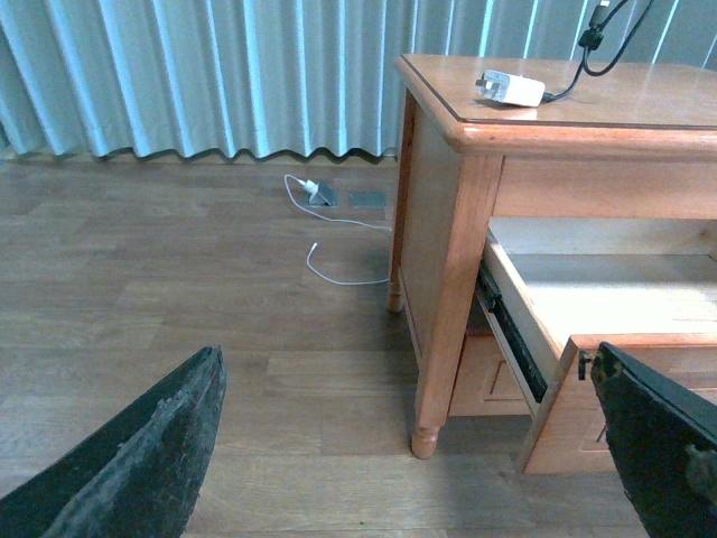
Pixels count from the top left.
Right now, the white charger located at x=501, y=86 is 368 millimetres from the gripper tips.
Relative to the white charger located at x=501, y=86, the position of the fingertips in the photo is lower.
